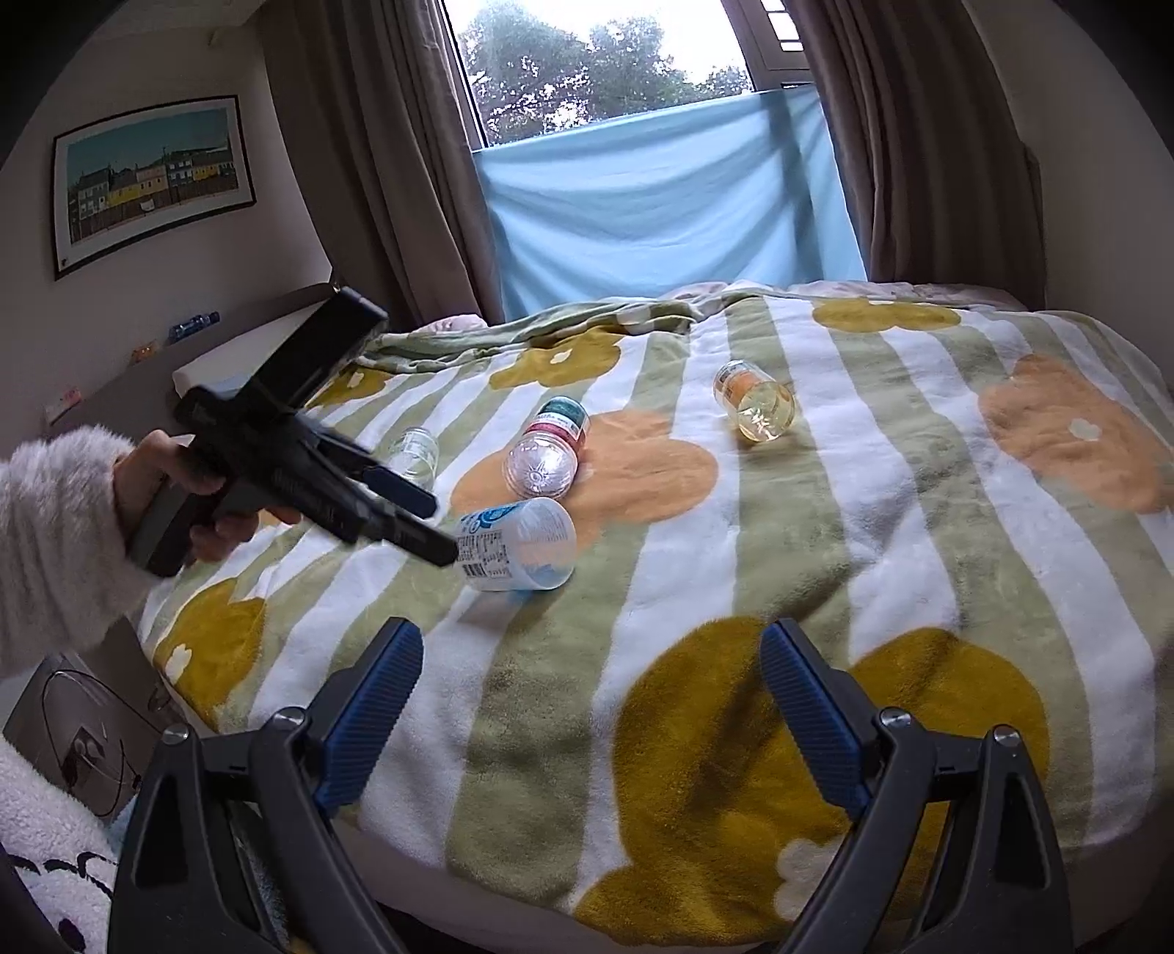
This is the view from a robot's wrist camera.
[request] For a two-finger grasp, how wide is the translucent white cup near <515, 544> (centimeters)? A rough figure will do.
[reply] Looks like 5cm.
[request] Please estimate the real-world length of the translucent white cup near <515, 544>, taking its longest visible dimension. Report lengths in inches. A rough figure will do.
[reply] Roughly 3in.
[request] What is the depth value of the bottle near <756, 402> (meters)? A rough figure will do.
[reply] Its depth is about 0.38m.
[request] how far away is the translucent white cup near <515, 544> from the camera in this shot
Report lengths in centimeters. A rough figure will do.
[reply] About 26cm.
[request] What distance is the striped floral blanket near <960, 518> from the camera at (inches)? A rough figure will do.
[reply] Its depth is about 9in.
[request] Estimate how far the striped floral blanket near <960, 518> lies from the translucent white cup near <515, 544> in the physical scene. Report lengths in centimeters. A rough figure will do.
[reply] It's about 30cm.
